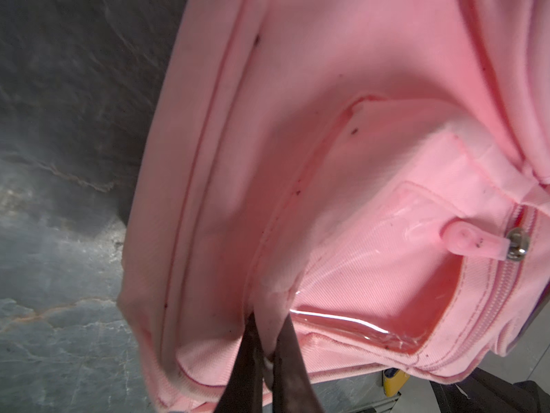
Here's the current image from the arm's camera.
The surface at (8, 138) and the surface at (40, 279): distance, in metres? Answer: Roughly 0.058 m
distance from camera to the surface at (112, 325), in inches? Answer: Roughly 5.0 in
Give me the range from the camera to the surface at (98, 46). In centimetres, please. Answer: Roughly 8.2 cm
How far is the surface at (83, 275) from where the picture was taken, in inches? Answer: Roughly 4.3 in
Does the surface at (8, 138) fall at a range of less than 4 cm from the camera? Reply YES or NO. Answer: NO
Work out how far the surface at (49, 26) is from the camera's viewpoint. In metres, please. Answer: Roughly 0.073 m
